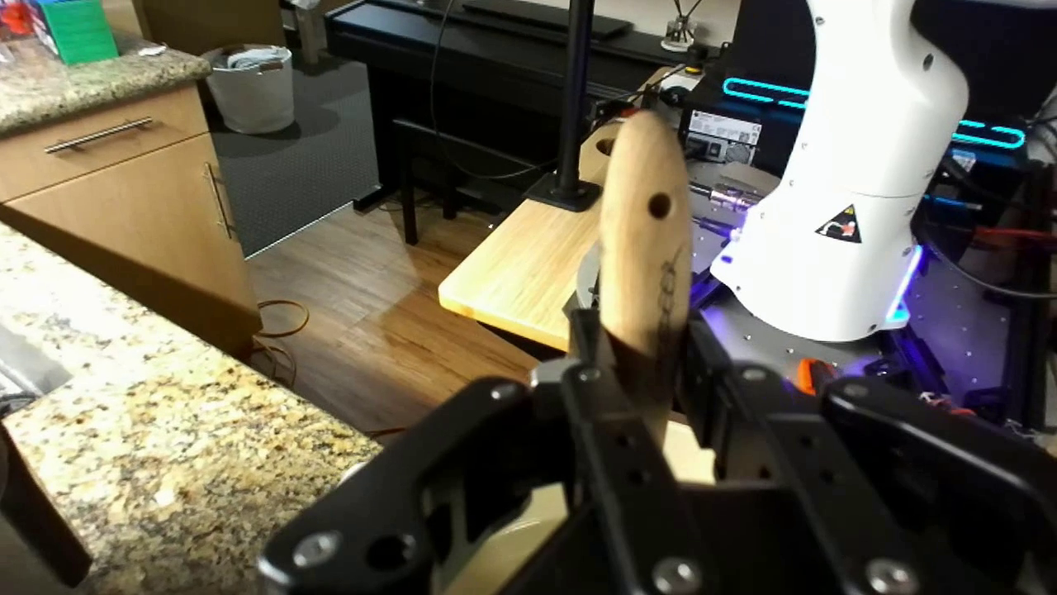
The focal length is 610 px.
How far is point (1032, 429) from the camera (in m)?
0.488
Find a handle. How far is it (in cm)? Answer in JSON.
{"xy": [644, 228], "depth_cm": 14.3}
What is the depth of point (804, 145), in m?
0.513
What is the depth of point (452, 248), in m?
2.279
